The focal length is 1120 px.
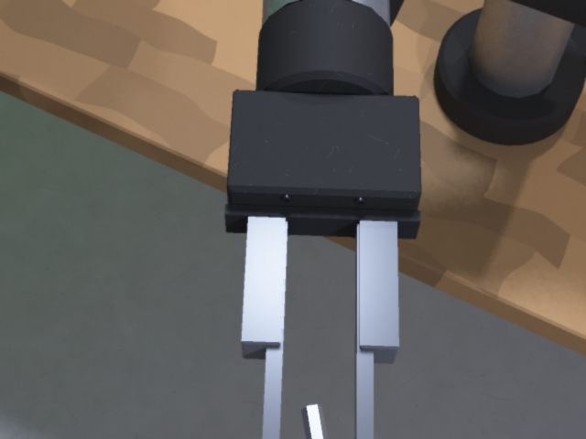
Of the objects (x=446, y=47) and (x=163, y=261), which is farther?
(x=163, y=261)

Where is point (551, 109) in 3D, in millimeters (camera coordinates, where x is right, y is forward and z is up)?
(193, 839, 82)

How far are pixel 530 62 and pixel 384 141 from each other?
31.4 cm

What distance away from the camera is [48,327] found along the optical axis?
145.2 centimetres

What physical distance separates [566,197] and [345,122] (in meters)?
0.364

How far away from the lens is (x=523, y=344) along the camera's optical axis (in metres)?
1.456

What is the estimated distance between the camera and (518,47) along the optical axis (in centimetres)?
78.9

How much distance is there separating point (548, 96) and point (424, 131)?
0.316 ft

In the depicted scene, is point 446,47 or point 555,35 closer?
point 555,35

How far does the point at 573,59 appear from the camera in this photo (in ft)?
2.821

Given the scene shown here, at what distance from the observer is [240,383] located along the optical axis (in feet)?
4.670

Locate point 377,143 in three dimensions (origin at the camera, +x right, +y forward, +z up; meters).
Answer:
(0.040, 0.525, 0.036)

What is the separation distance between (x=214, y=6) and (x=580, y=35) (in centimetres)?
29.6

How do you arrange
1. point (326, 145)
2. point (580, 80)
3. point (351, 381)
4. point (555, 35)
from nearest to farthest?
1. point (326, 145)
2. point (555, 35)
3. point (580, 80)
4. point (351, 381)

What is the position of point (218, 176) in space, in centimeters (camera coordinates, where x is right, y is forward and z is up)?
(-5.7, 85.3, 3.3)

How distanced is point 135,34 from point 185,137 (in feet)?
0.349

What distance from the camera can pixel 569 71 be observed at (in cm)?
85.5

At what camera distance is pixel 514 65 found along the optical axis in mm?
809

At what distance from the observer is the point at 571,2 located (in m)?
0.715

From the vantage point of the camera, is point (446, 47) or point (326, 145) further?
point (446, 47)

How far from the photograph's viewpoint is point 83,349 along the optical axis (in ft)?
4.722

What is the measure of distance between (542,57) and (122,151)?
0.879m

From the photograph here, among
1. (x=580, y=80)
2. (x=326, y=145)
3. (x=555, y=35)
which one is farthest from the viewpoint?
(x=580, y=80)
